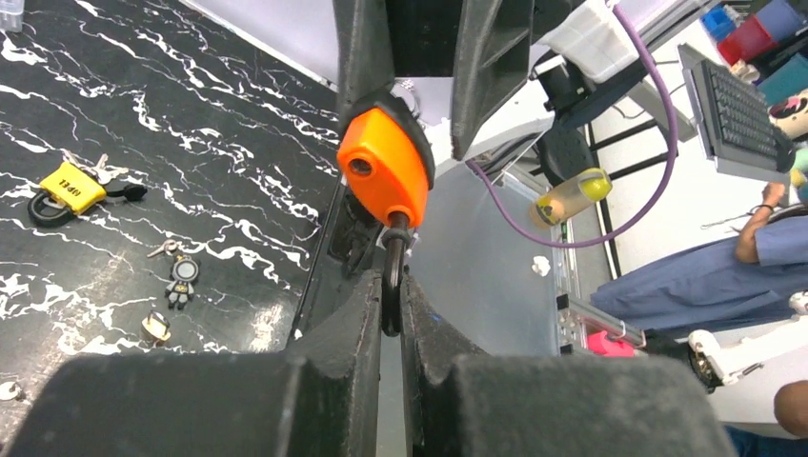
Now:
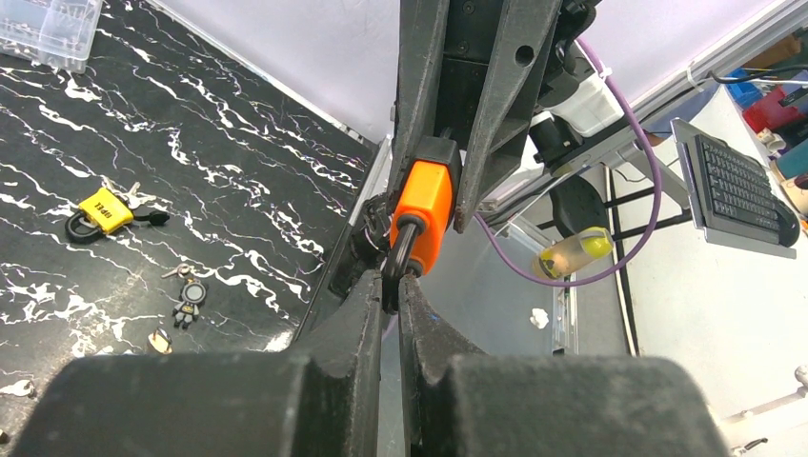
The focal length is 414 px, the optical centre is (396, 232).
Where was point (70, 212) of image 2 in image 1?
[32, 193]
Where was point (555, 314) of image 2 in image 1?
[555, 260]
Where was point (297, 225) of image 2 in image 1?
[287, 189]
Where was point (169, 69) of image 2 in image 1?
[121, 23]
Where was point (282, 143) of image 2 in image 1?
[260, 101]
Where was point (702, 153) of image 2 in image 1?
[709, 79]
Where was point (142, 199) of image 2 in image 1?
[113, 173]
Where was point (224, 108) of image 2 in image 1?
[191, 65]
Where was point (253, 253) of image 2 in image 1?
[244, 223]
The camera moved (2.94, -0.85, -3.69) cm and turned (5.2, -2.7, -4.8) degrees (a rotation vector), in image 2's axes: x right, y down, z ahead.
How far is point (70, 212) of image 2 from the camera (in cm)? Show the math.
Same point in image 1: (32, 193)
Lens distortion: small
Without the rotation = (32, 193) rotated by (-5.2, 2.7, 4.8) degrees = (70, 203)
Disparity in y = 203 − 212 = -9 px, too small to triangulate
Depth ≈ 48.8 cm
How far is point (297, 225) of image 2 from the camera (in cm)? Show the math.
Same point in image 1: (287, 189)
Lens distortion: small
Without the rotation = (287, 189) rotated by (-5.2, 2.7, 4.8) degrees = (311, 219)
Disparity in x = 311 − 297 = 14 px
Pixels from centre = 311 − 396 = -85 px
Depth = (focal length × move right − pixels from centre × move ahead) / disparity = (414 × 2.94 − (-85) × (-3.69)) / 14 = (1217.16 − 313.65) / 14 = 903.51 / 14 = 64.5 cm
